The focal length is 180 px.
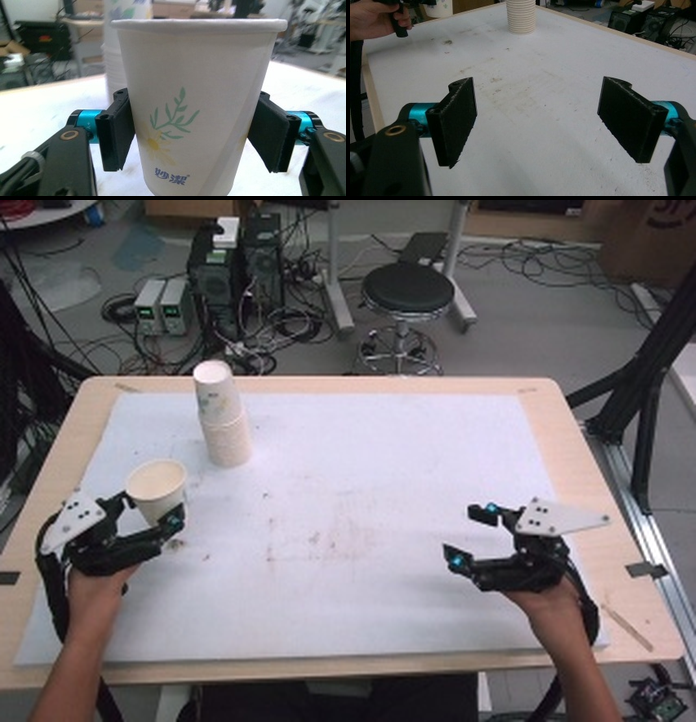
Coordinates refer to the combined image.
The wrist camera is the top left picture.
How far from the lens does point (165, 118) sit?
69 millimetres

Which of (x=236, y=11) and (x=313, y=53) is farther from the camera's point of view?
(x=313, y=53)

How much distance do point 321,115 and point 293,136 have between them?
332mm

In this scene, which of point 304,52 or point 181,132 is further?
point 304,52

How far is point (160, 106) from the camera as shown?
68mm

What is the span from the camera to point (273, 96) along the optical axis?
37.2cm

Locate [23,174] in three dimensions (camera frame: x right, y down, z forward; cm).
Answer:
(-4.7, 2.4, 5.6)

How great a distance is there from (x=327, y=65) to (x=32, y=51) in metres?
4.722

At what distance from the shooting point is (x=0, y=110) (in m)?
0.265

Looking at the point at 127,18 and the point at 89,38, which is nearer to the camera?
the point at 127,18

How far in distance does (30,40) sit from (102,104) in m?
2.588

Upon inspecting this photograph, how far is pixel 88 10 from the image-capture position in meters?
2.113

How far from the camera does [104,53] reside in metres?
0.231

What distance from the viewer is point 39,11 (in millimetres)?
2306

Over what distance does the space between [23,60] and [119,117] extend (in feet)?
5.171

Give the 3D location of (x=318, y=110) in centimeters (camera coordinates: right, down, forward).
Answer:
(27.6, 2.4, 33.3)

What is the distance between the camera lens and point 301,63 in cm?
320.9
